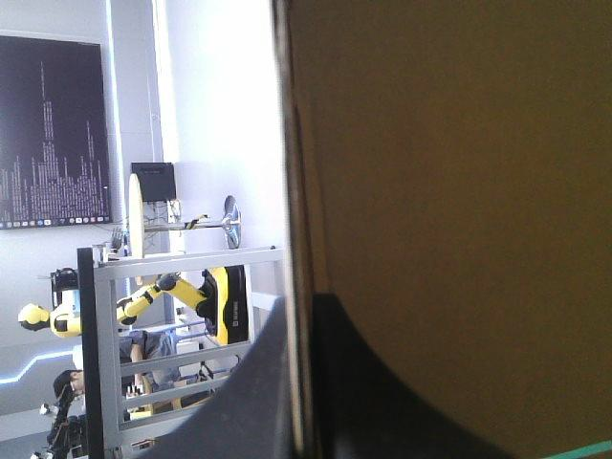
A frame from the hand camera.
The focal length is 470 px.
point (x=202, y=356) distance from viewpoint = 233 cm
direct distance point (x=407, y=410)–point (x=210, y=141) = 306 cm
more distant: point (x=157, y=70) or point (x=407, y=410) = point (x=157, y=70)
point (x=264, y=171) camera range = 227 cm
estimated depth of point (x=210, y=141) = 304 cm
d(point (x=351, y=388), point (x=202, y=356)) = 241 cm
point (x=162, y=138) range from camera = 421 cm
